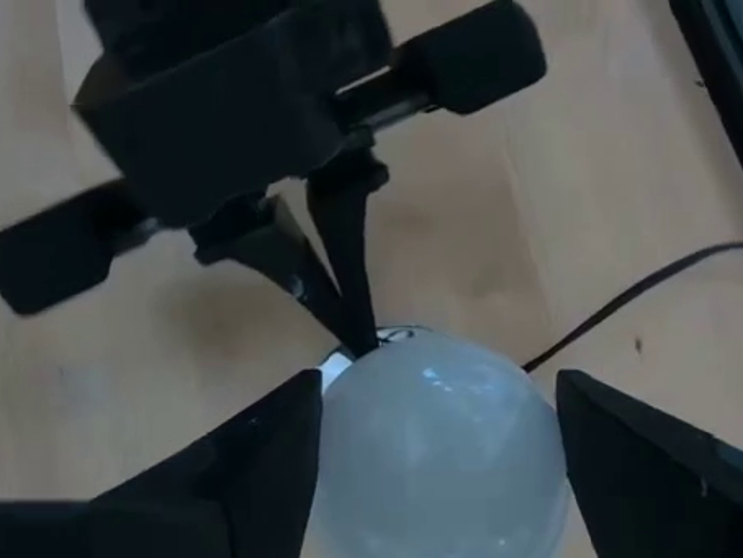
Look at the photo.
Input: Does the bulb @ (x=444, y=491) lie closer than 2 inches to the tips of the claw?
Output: yes
